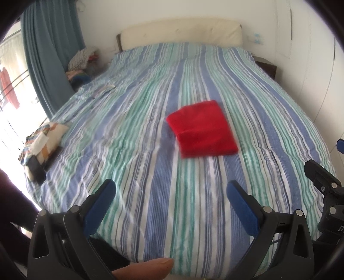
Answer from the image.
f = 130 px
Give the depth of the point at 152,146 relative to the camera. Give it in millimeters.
Approximately 426 mm
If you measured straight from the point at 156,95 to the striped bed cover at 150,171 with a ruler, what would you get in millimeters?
Approximately 437 mm
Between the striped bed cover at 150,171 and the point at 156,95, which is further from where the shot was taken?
The point at 156,95
